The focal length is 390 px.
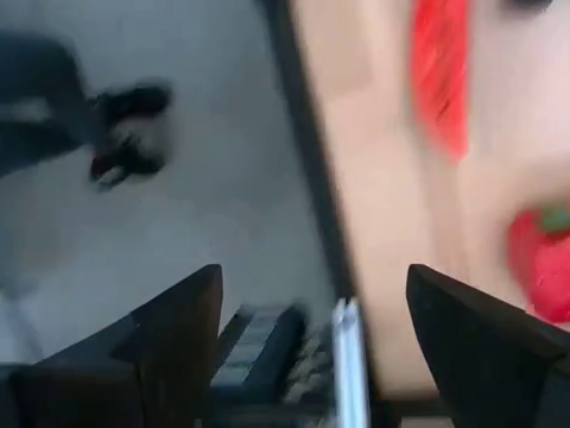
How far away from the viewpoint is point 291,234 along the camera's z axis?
1.160 metres

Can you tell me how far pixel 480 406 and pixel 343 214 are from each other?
0.880ft

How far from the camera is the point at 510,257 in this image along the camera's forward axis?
0.314 meters

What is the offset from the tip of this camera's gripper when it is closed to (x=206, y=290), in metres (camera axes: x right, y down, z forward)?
(-0.028, -0.002, -0.023)

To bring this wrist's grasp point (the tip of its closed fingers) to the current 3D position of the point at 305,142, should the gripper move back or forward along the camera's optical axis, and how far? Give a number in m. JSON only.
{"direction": "forward", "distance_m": 0.216}

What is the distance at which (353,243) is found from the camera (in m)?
0.345

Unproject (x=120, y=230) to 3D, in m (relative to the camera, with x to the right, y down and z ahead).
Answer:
(-0.568, 0.055, 1.335)

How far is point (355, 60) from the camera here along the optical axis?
307 millimetres

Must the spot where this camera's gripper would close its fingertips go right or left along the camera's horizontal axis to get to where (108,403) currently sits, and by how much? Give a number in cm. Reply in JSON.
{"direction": "left", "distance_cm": 3.3}

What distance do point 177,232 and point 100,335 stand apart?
1.251 meters

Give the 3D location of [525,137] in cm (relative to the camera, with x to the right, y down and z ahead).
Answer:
(18.3, -5.8, 29.1)

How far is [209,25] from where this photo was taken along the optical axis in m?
1.078

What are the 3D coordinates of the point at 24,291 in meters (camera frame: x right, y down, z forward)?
(-1.032, 0.308, 1.522)

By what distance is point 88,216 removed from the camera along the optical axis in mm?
1354

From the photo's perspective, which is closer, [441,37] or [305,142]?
[441,37]

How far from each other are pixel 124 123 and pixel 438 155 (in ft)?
3.332

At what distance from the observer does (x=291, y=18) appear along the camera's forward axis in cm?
31.1

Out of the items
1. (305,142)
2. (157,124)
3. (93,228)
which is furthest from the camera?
(93,228)

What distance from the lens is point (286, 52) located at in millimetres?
312

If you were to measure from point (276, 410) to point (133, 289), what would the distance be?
112.9 centimetres

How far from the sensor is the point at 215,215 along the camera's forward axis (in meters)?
1.217

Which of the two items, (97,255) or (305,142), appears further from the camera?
(97,255)

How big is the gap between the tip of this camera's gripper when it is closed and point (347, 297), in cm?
25.5

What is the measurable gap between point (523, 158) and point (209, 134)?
3.186ft

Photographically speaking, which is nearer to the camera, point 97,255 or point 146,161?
point 146,161

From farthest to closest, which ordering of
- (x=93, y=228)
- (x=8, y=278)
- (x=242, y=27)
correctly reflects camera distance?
(x=8, y=278) → (x=93, y=228) → (x=242, y=27)

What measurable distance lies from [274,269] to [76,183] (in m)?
0.748
